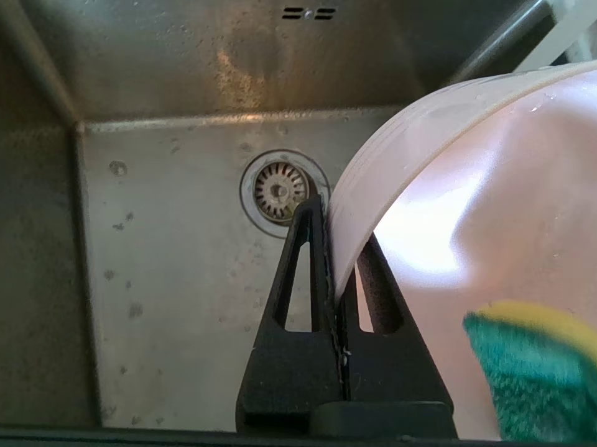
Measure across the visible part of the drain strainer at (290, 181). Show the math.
Actual span ≈ 11.3 cm
Edge pixels: (247, 214), (315, 164)
Span in the image = √((315 − 247)² + (214 − 164)²) = 84 px
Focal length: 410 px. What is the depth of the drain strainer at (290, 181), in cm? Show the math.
Distance = focal length × actual span / span in the image = 410 × 11.3 / 84 = 55.2 cm
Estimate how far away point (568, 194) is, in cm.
15.9
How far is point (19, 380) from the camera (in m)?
0.25
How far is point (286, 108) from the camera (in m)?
0.53
